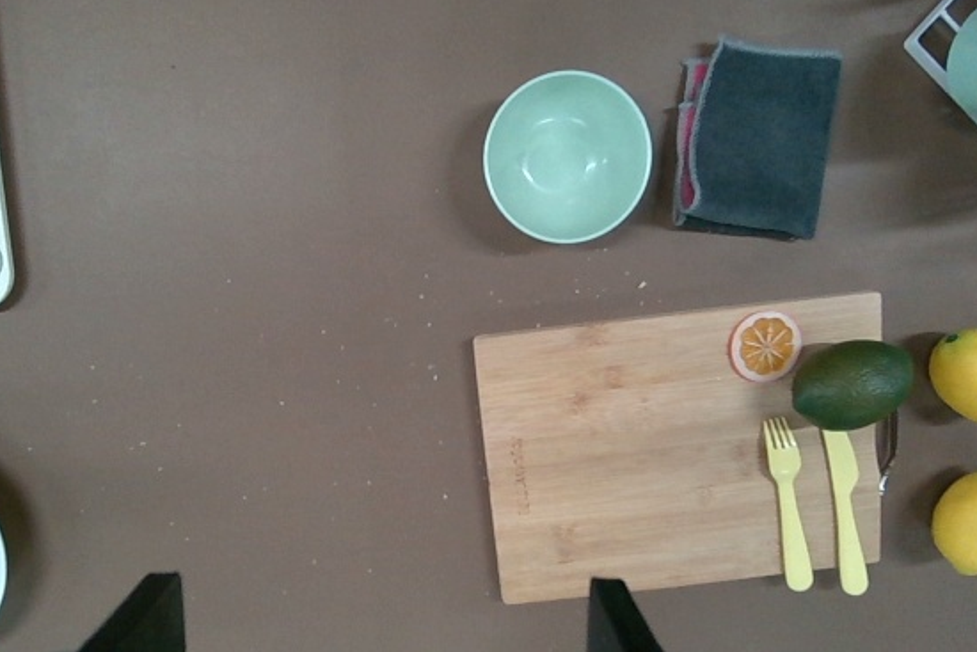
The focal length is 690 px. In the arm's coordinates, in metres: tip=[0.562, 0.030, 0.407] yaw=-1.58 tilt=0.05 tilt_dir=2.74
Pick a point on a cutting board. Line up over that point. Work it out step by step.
Cutting board: pixel (620, 425)
Where the gripper would land: (428, 336)
Offset right in the picture ≈ 0.158 m
Offset up in the picture ≈ -0.075 m
Picture right, in the arm's axes = (cos(yaw), sin(yaw)) = (cos(-1.58), sin(-1.58)) = (-0.009, -1.000)
Picture up, in the arm's axes = (-sin(yaw), cos(yaw)) = (1.000, -0.009)
Move = offset right × picture right + offset up × picture up = 0.158 × (-0.009, -1.000) + (-0.075) × (1.000, -0.009) = (-0.076, -0.157) m
Target = tip + move = (0.562, 0.030) + (-0.076, -0.157) = (0.486, -0.127) m
Length of the move = √((-0.076)² + (-0.157)²) = 0.174 m
Lined up to begin with (within 0.02 m)? 0.174 ≥ 0.02, so no
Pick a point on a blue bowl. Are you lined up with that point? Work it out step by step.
Blue bowl: pixel (569, 135)
Where the gripper would land: (428, 336)
Offset right in the picture ≈ 0.111 m
Offset up in the picture ≈ 0.157 m
Picture right, in the arm's axes = (cos(yaw), sin(yaw)) = (cos(-1.58), sin(-1.58)) = (-0.009, -1.000)
Picture up, in the arm's axes = (-sin(yaw), cos(yaw)) = (1.000, -0.009)
Move = offset right × picture right + offset up × picture up = 0.111 × (-0.009, -1.000) + 0.157 × (1.000, -0.009) = (0.156, -0.112) m
Target = tip + move = (0.562, 0.030) + (0.156, -0.112) = (0.718, -0.082) m
Length of the move = √(0.156² + (-0.112)²) = 0.192 m
Lined up (within 0.02 m)? 0.192 ≥ 0.02, so no
